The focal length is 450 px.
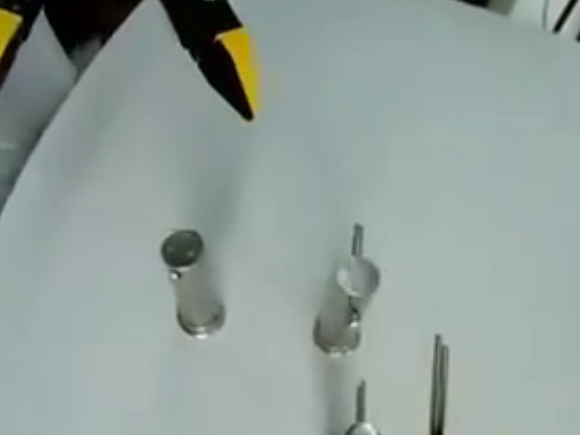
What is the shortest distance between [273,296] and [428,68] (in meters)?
0.278

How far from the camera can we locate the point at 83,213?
272 millimetres

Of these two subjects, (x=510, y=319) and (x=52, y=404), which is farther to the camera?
(x=510, y=319)

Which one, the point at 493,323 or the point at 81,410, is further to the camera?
the point at 493,323

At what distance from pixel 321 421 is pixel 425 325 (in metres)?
0.082

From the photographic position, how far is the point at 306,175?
30.4 cm

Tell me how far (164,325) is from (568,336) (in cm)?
24.4

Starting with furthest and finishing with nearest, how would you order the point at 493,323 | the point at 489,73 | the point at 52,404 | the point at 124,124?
the point at 489,73, the point at 124,124, the point at 493,323, the point at 52,404

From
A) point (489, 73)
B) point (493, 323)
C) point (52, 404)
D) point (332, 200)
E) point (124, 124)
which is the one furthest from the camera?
point (489, 73)

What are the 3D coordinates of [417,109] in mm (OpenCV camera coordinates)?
(103, -92, 360)

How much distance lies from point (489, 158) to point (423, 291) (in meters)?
0.146

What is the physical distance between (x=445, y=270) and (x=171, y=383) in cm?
17.4

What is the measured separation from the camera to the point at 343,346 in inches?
8.89

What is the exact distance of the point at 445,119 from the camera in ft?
1.169

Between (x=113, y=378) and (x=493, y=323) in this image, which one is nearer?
(x=113, y=378)

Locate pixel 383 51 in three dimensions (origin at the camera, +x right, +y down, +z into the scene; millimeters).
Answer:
(83, -161, 411)

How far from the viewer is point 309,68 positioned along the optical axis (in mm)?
379

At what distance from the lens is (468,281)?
26.1 cm

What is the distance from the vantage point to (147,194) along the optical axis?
0.285 metres

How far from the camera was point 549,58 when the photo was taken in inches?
18.32

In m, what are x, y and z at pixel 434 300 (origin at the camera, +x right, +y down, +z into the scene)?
(0.084, 0.049, 0.253)

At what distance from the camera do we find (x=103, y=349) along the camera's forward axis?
0.221 meters

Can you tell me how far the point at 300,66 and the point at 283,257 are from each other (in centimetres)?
19.3
